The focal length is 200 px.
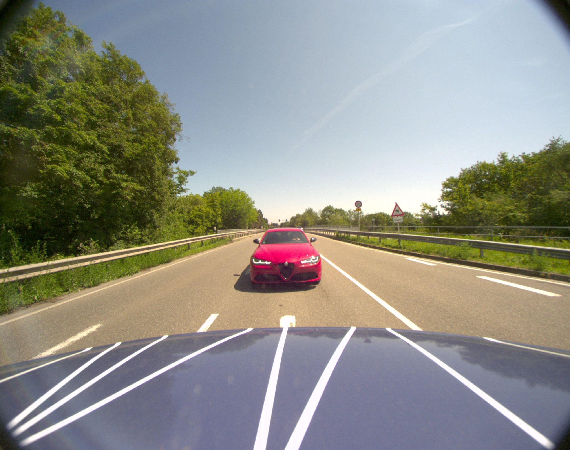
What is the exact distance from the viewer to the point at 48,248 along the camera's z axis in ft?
29.2

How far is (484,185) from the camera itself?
85.6 feet

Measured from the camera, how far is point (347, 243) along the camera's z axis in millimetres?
16806

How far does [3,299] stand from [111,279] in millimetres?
2291

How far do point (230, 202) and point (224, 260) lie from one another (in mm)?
52267

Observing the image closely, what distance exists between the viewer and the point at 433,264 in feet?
25.0

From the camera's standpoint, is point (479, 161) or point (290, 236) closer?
point (290, 236)

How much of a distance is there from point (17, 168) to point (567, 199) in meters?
30.9

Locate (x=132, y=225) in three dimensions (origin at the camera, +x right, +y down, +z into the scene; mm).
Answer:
(-8805, -83, 11451)

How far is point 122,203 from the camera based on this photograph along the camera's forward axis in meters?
10.6

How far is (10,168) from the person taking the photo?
21.5 feet

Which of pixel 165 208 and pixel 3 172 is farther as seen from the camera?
pixel 165 208

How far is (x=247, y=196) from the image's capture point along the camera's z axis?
208ft

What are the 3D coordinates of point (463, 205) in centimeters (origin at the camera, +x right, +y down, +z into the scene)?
(1774, -214, 2000)

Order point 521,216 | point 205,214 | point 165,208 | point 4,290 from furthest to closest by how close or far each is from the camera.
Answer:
point 205,214, point 521,216, point 165,208, point 4,290

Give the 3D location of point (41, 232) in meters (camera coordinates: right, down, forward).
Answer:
(-12.78, 0.26, 10.45)

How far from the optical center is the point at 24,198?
27.6ft

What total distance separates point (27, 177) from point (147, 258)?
4.51 metres

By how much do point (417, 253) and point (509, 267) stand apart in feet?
11.1

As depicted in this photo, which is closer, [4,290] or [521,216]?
[4,290]

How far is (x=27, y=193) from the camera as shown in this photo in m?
8.62

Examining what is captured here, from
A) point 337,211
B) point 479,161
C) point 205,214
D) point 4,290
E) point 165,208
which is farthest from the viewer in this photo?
point 337,211

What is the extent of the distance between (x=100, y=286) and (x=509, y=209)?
2724 centimetres
